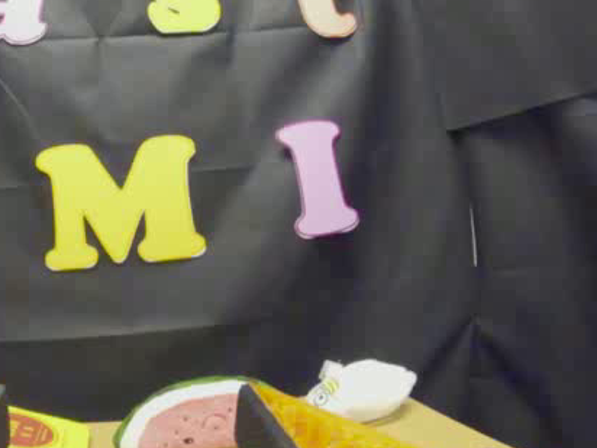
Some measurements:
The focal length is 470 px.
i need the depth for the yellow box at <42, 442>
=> Approximately 0.58 meters.
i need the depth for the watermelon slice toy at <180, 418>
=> Approximately 0.66 meters.
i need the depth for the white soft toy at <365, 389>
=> Approximately 0.73 meters.
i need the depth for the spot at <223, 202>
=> Approximately 1.04 meters.
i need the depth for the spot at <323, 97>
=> Approximately 1.17 meters.
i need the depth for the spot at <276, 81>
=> Approximately 1.14 meters.
